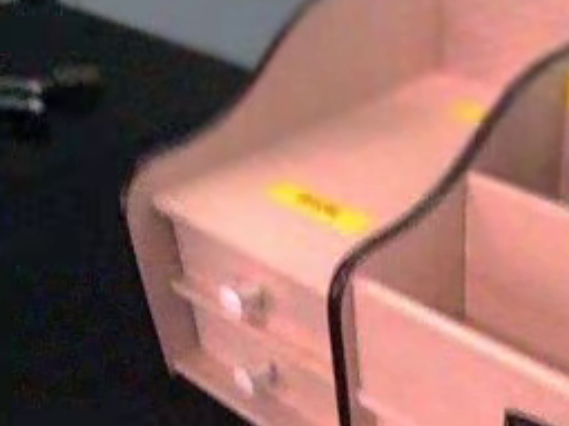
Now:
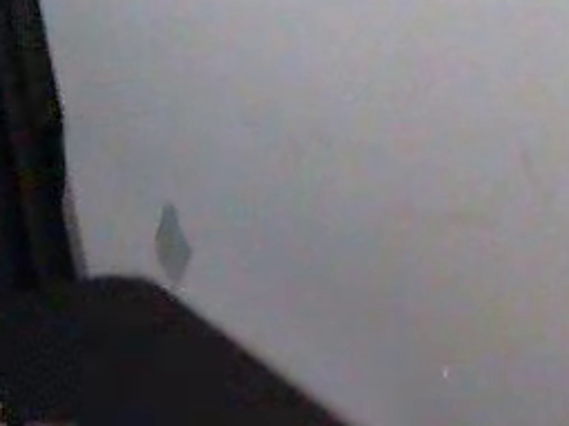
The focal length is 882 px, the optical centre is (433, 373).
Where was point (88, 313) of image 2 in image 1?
[0, 27]
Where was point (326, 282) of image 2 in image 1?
out of view
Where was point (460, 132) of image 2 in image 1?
out of view
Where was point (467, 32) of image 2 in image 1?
out of view
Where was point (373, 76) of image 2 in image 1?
out of view
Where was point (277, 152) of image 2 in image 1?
out of view
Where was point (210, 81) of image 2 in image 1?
out of view
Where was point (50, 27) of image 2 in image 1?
out of view
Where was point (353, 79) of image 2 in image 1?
out of view
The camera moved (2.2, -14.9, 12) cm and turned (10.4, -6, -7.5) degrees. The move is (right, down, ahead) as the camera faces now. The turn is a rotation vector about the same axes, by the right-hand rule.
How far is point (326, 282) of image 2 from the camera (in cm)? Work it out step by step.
In image 1: out of view, so can't triangulate
Depth by eye ≈ 56.2 cm
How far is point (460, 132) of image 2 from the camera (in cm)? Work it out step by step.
In image 1: out of view, so can't triangulate
Depth by eye ≈ 42.5 cm
